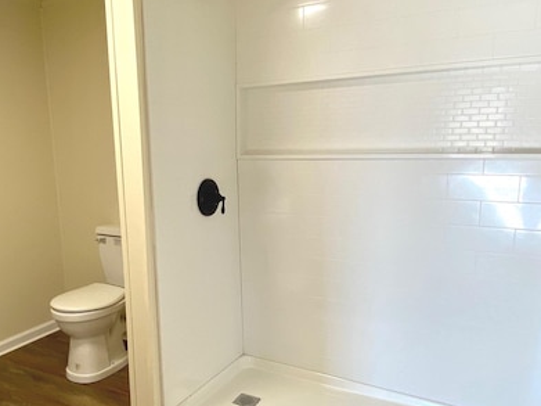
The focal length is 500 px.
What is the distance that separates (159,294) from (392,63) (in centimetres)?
143

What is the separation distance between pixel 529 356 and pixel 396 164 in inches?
38.5

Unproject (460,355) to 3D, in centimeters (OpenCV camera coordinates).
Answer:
(85, 69, 233)

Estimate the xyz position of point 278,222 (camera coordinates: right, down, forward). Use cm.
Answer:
(4, 11, 264)

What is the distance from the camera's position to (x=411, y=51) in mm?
2270

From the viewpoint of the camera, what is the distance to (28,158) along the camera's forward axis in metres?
3.12

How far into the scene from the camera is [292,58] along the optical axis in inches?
97.9

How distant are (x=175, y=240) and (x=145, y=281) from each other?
25 centimetres

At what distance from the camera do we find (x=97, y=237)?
9.85ft

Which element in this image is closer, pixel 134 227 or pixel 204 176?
pixel 134 227

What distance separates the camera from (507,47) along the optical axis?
6.97 feet

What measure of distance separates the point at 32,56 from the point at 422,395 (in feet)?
9.92

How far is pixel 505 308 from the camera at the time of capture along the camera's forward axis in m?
2.22

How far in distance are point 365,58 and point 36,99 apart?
212 centimetres

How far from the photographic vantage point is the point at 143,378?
213 cm

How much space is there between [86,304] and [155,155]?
1.06 meters

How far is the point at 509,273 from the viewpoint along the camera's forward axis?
2204mm

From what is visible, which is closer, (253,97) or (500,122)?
(500,122)

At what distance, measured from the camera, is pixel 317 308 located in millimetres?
2604

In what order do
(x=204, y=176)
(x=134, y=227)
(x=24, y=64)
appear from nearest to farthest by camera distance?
(x=134, y=227), (x=204, y=176), (x=24, y=64)

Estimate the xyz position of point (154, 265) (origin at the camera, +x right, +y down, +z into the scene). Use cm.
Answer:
(-50, 27, 209)

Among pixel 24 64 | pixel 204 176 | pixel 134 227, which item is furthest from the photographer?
pixel 24 64

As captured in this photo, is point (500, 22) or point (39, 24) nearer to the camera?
point (500, 22)
